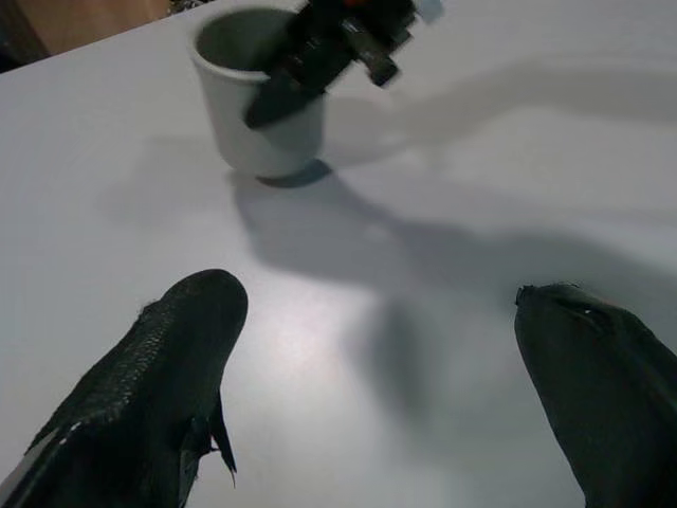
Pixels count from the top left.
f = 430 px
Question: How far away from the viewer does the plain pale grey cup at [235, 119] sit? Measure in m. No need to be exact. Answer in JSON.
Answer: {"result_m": 0.25}

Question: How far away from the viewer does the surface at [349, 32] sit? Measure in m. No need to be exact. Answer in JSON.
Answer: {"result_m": 0.18}

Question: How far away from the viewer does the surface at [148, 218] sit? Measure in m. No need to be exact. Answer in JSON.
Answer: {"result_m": 0.30}

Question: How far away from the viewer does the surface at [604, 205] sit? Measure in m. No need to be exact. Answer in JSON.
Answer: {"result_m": 0.28}

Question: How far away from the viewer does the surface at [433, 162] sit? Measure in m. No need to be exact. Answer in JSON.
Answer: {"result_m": 0.32}

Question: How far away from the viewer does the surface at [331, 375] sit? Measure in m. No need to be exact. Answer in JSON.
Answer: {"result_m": 0.22}

